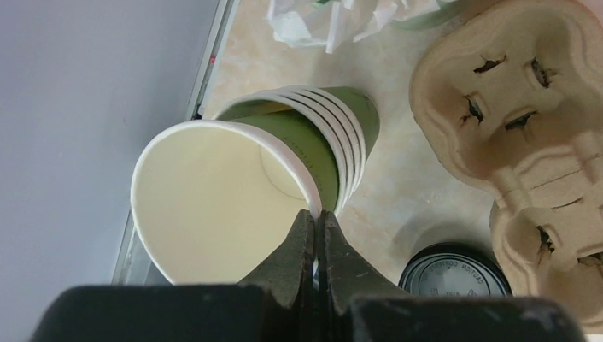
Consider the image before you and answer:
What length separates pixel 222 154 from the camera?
19.5cm

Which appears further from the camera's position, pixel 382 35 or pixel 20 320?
pixel 20 320

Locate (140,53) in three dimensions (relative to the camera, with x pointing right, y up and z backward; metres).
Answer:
(-0.163, 0.119, -0.381)

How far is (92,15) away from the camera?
0.32 m

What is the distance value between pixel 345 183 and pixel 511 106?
0.497ft

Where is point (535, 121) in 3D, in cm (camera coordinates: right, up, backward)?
(15.6, 3.3, -23.8)

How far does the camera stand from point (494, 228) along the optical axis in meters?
0.24

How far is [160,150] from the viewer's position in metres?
0.15

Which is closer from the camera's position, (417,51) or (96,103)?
(417,51)

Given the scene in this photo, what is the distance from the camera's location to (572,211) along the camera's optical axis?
9.77 inches

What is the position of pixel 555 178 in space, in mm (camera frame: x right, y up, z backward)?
(153, -4, -213)

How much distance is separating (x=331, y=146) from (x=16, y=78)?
0.889 ft

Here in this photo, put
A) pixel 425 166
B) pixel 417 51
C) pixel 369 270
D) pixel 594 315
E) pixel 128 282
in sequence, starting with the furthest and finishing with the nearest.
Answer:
pixel 128 282 > pixel 425 166 > pixel 417 51 > pixel 594 315 > pixel 369 270

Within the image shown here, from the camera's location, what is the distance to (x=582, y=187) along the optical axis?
0.21 m

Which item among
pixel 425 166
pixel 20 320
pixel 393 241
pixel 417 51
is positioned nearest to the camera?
pixel 417 51

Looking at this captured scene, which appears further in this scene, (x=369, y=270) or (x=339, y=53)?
(x=339, y=53)

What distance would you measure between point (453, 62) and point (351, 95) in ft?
0.28

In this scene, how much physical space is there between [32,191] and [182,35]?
0.22 meters

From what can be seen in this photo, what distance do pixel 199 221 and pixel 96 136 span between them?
27.2 cm

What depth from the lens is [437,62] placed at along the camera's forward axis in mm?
223

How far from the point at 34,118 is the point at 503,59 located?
1.234ft

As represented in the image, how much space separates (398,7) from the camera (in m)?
0.10

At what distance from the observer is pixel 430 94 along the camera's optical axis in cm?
23.2
